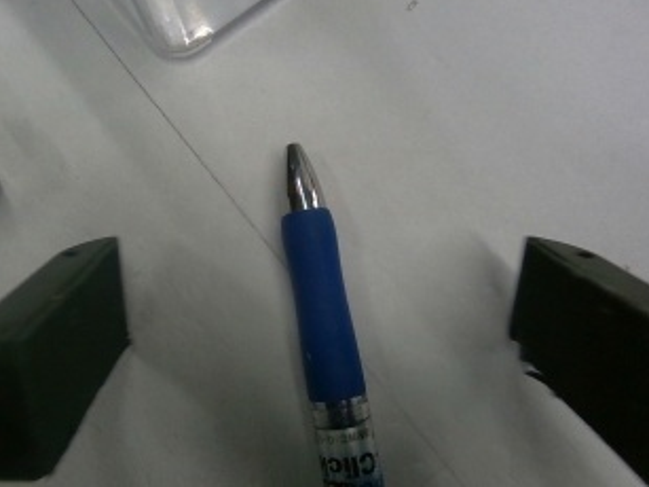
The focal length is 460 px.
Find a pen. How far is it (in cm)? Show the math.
Position in the image: (330, 361)
Opposite edges: (299, 322), (348, 312)
Span in the image = √((348 - 299)² + (322 - 312)²) = 50 px
True span ≈ 1.0 cm
Depth = focal length × true span / span in the image = 460 × 1.0 / 50 = 9.2 cm
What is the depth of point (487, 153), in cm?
10.9
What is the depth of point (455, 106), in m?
0.11
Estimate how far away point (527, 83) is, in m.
0.11
